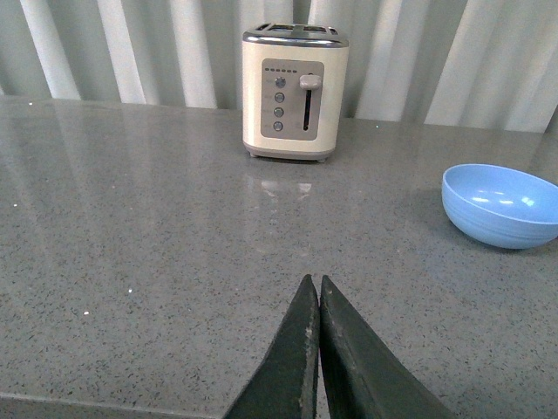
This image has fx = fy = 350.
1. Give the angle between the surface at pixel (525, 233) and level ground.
78°
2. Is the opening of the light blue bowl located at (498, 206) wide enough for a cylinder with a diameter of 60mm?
yes
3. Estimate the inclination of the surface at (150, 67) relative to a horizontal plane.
89°
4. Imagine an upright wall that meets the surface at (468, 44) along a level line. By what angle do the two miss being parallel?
5°
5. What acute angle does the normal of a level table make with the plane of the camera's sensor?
31°
